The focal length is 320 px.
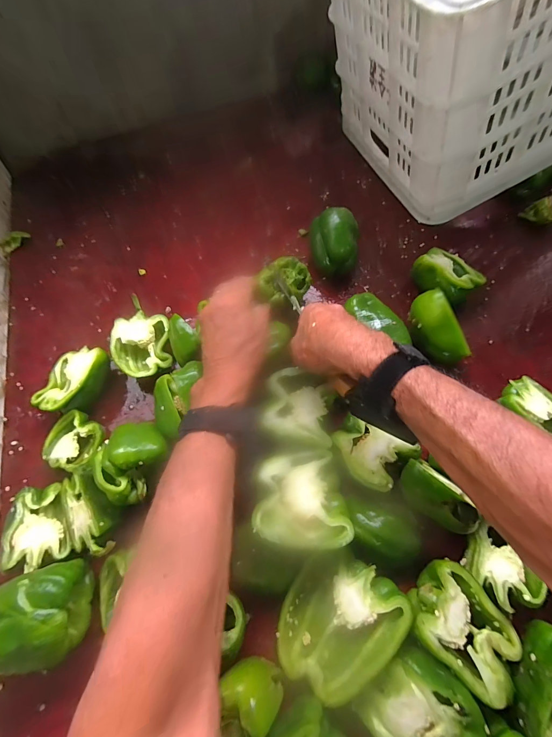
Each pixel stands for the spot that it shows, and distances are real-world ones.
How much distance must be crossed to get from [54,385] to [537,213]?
76.4 centimetres

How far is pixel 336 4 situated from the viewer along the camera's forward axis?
1.482 feet

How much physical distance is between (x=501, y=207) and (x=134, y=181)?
2.201 feet

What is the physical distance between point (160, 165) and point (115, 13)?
9.36 inches

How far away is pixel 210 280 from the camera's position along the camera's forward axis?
50.4cm

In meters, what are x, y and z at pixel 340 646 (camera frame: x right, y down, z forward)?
(0.056, 0.239, 0.275)

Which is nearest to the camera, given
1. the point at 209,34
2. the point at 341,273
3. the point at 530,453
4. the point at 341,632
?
the point at 530,453

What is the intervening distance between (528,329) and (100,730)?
564mm

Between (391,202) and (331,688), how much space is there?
2.129ft

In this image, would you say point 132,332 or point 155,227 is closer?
point 132,332

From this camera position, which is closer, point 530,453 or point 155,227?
point 530,453

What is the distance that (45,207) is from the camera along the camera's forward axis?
1.943 feet

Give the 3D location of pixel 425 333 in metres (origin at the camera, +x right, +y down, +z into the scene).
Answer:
(0.183, -0.044, 0.384)

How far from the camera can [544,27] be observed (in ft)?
1.03

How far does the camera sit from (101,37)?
0.56 m

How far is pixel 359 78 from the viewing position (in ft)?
1.62

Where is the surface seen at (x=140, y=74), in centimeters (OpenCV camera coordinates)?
(-26.6, -57.9, 61.4)

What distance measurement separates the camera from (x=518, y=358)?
419mm

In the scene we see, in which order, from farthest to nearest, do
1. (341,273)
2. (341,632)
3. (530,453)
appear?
(341,273), (341,632), (530,453)

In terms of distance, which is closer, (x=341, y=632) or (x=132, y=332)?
(x=341, y=632)

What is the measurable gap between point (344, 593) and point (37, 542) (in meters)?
0.30

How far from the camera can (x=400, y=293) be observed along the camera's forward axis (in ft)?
1.55

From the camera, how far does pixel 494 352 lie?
42.8cm
